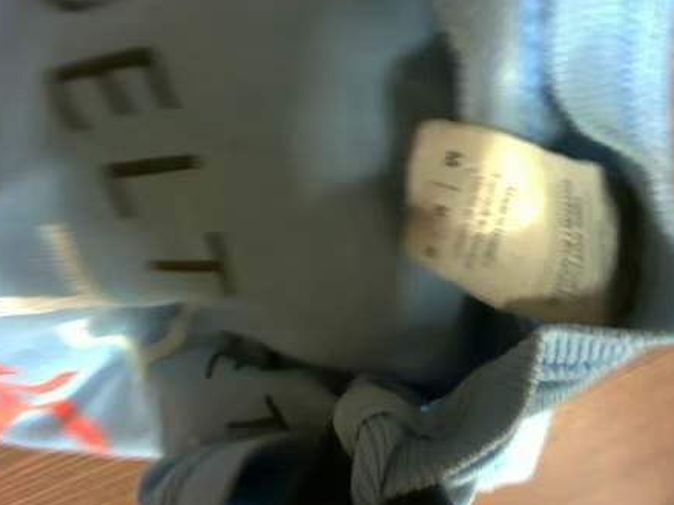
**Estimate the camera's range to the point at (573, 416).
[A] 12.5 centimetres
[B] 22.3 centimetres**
[B] 22.3 centimetres

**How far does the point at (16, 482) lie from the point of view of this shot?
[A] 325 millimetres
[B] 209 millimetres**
[B] 209 millimetres

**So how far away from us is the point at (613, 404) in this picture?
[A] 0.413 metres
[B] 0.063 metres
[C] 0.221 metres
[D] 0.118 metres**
[C] 0.221 metres

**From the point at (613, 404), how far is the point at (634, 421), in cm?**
2.3 centimetres

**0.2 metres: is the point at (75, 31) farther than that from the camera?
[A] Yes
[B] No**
[B] No

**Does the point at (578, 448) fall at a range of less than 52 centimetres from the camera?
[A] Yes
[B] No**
[A] Yes

